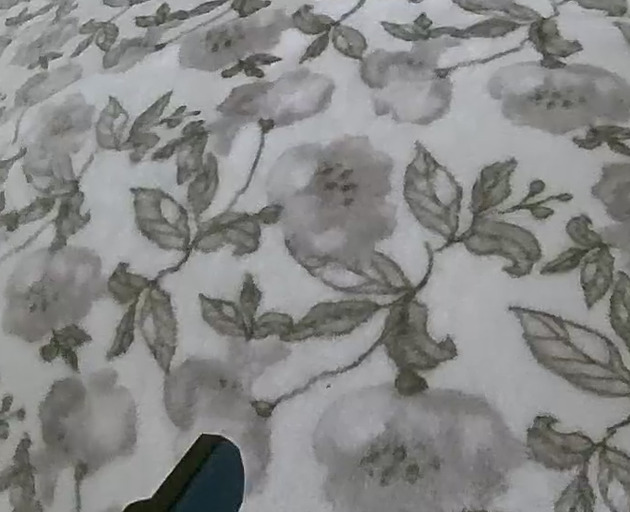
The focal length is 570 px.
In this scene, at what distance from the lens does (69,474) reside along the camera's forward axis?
0.774 feet

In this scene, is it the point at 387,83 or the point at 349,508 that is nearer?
the point at 349,508

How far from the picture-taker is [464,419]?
8.10 inches

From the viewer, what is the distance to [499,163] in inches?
10.26

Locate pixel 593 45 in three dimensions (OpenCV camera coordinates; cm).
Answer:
(15.6, -12.7, 28.7)

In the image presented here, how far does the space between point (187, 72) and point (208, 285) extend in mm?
160

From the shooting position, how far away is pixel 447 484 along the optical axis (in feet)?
0.640

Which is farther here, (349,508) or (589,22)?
(589,22)

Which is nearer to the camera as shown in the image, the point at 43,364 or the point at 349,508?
the point at 349,508

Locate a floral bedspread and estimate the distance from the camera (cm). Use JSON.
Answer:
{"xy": [311, 219], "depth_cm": 27.0}

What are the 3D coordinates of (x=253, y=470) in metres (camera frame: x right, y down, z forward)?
(-0.028, 0.084, 0.217)

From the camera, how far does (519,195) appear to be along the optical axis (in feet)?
0.817

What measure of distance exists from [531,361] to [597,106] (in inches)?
5.79

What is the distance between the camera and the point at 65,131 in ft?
1.171

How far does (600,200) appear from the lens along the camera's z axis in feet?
0.779

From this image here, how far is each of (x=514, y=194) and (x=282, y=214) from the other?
0.364 ft

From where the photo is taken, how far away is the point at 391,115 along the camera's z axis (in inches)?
11.45

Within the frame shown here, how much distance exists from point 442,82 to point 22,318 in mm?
265
